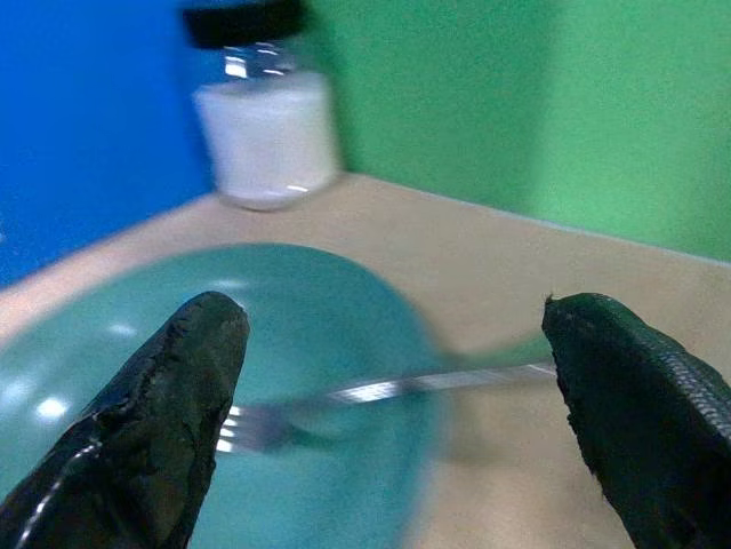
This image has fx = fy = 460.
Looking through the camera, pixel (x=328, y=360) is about twenty-two centimetres away.
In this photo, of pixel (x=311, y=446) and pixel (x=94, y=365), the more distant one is pixel (x=94, y=365).
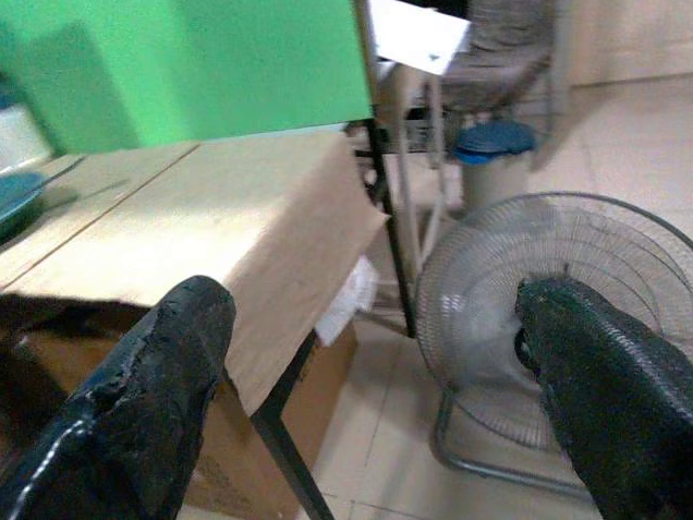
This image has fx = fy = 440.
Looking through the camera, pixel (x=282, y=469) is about fifty-three centimetres away.
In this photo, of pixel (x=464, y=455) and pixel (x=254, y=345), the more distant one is pixel (x=464, y=455).
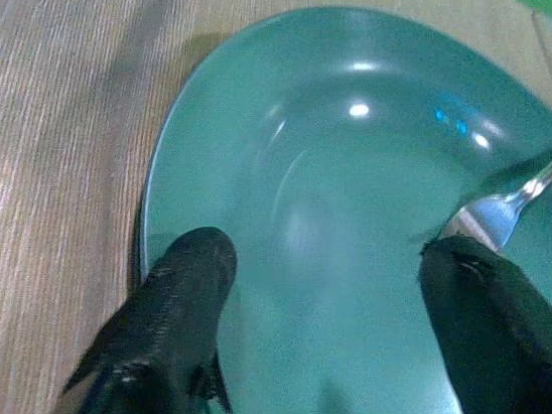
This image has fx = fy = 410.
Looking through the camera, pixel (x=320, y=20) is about sixteen centimetres away.
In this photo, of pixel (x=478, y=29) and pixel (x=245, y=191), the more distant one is pixel (x=478, y=29).
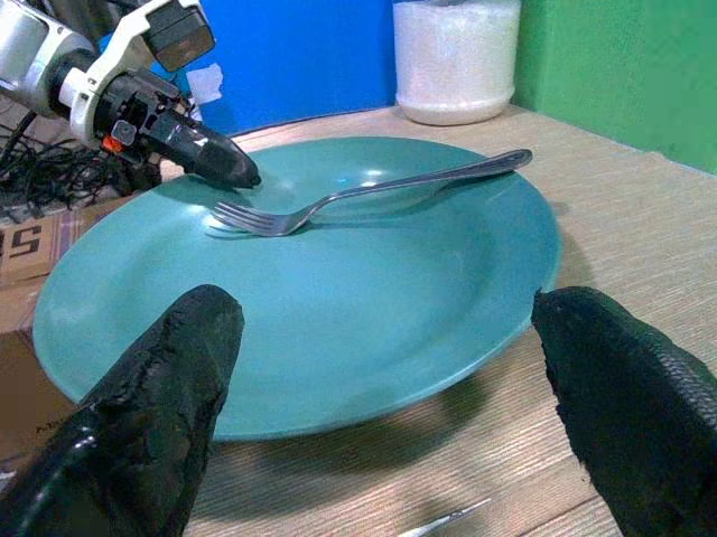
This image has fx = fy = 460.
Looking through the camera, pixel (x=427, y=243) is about twenty-three centimetres away.
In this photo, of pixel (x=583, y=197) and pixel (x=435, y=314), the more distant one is pixel (x=583, y=197).
